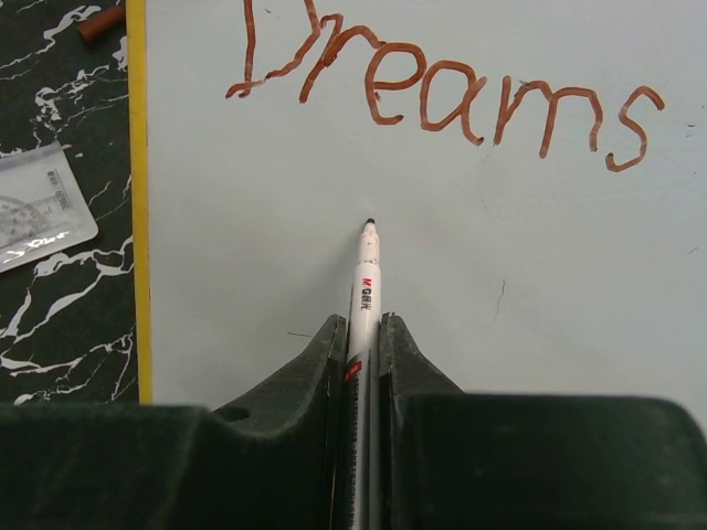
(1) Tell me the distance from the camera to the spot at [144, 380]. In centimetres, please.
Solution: 23.6 cm
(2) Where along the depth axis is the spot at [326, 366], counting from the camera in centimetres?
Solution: 10.0 cm
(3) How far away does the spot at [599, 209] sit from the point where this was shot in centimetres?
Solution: 19.9 cm
